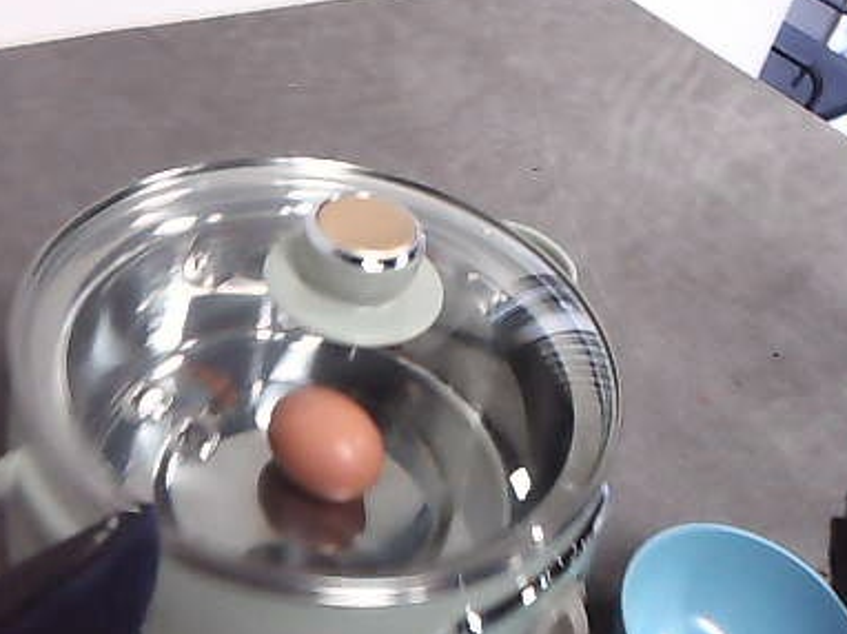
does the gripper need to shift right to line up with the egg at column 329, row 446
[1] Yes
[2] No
2
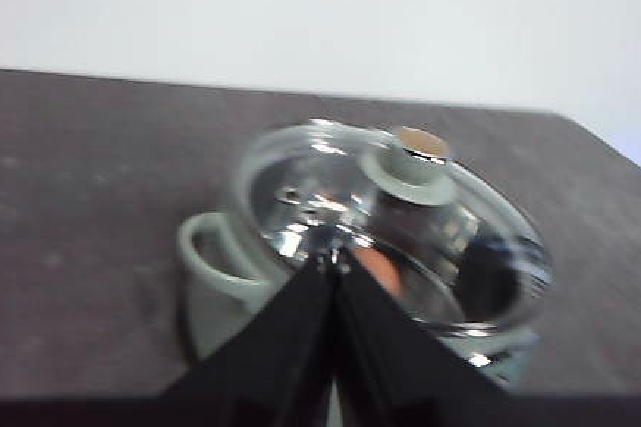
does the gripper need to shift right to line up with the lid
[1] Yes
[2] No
1
